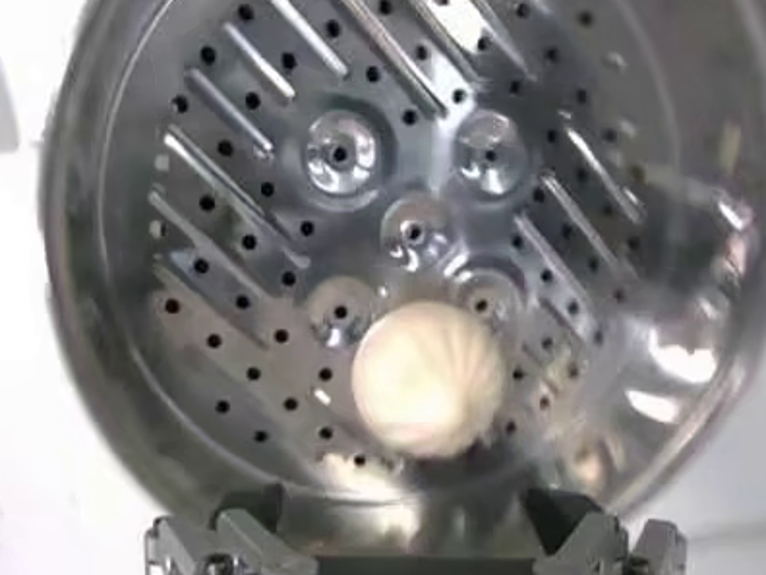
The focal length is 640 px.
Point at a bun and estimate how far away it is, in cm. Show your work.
Location: (424, 378)
Edge pixels: (387, 448), (467, 311)
Size in pixels = √((467 − 387)² + (448 − 311)²) = 159 px
Actual size ≈ 7.6 cm
Distance = focal length × actual size ÷ size in pixels = 640 × 7.6 ÷ 159 = 30.6 cm
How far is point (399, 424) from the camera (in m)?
0.295
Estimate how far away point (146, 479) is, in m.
0.243
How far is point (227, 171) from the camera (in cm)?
27.9
